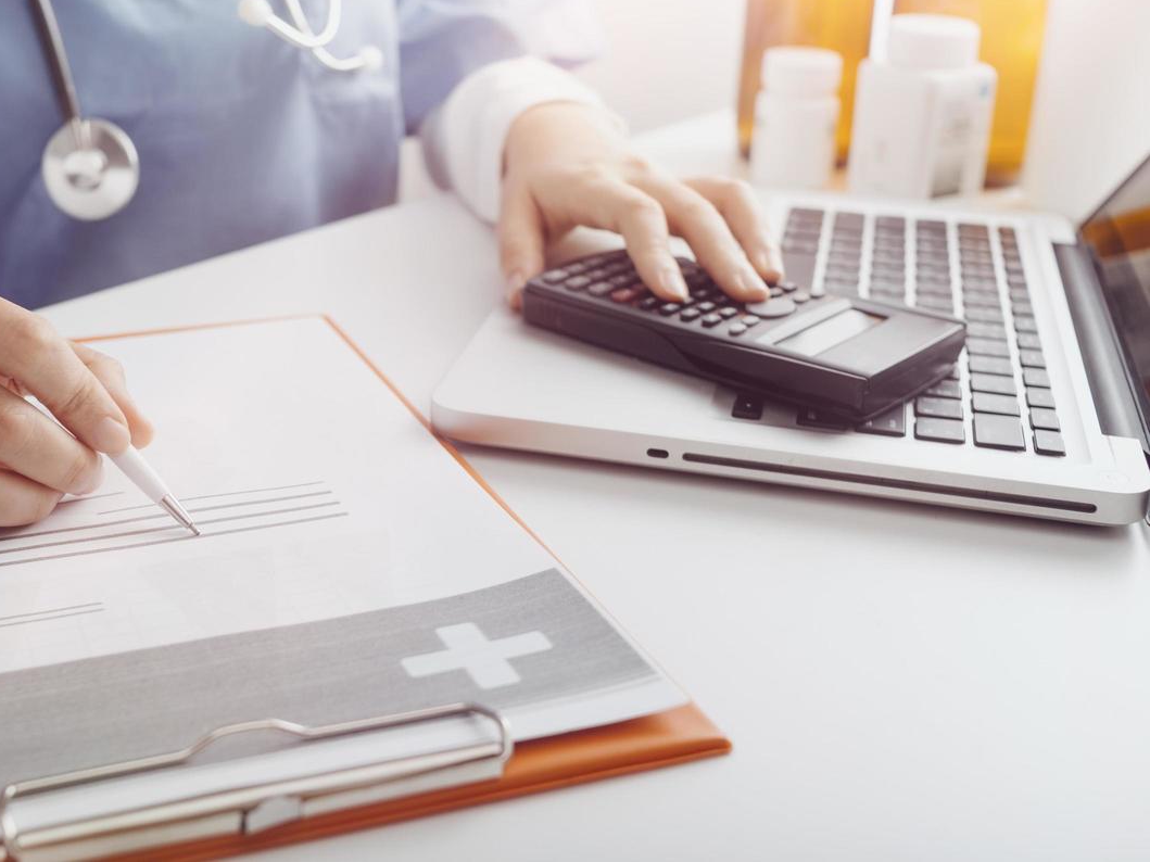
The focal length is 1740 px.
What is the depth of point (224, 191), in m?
0.804
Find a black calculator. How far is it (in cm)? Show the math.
Pixel: (755, 336)
Edges: (525, 294), (952, 368)
Apparent span = √((952 − 525)² + (368 − 294)²) = 433 px
Actual span ≈ 14.2 cm
Depth = focal length × actual span / apparent span = 1740 × 14.2 / 433 = 57.1 cm
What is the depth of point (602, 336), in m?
0.595
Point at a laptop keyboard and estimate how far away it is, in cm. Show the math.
Pixel: (945, 288)
Edges: (791, 208), (1065, 447)
Apparent span = √((1065 − 791)² + (447 − 208)²) = 364 px
Actual span ≈ 13.3 cm
Depth = focal length × actual span / apparent span = 1740 × 13.3 / 364 = 63.6 cm
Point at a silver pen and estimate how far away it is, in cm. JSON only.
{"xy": [119, 460], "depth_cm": 51.4}
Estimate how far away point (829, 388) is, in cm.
54.0
